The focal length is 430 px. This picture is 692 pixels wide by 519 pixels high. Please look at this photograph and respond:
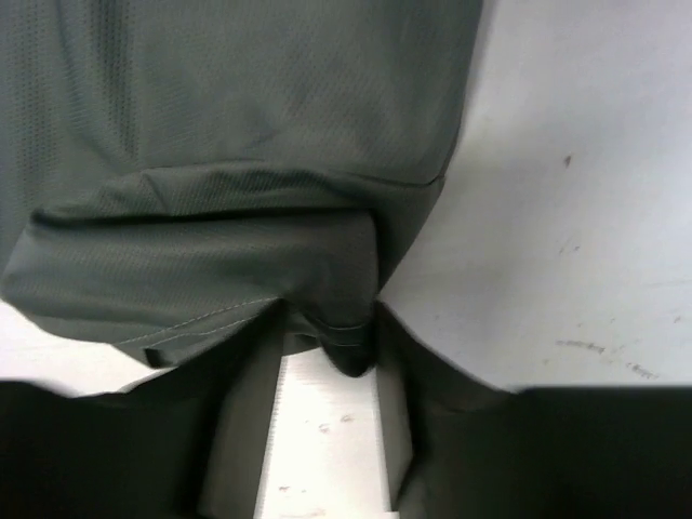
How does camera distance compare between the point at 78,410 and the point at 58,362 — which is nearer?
the point at 78,410

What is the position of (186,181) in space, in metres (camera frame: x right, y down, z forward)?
(-0.046, -0.024, 0.120)

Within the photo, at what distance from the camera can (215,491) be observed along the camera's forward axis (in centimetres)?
7.2

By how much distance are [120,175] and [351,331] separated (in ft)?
0.282

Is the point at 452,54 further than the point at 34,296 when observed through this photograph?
No

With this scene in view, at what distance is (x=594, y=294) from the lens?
12.5cm

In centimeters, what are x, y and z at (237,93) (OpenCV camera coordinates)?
(-2.7, -4.3, 10.5)

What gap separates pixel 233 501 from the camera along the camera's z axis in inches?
3.24

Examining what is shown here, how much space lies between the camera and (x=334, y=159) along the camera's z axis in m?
0.106

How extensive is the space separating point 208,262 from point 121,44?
0.062 metres

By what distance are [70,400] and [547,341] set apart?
0.136 metres

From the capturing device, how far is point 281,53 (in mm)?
97

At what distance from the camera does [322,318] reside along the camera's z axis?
138 mm

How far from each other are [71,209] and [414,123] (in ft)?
0.361

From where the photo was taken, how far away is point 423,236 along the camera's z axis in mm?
125

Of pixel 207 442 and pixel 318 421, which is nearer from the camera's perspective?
pixel 207 442

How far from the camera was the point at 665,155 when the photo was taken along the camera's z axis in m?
0.099

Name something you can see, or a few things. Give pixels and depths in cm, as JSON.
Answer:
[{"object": "shirt", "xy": [216, 141], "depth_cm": 11.3}]
